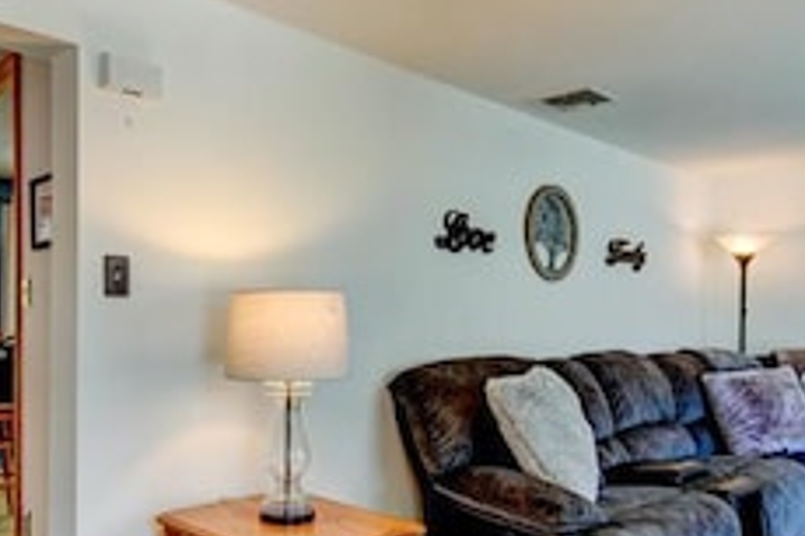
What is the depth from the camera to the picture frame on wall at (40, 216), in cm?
276.0
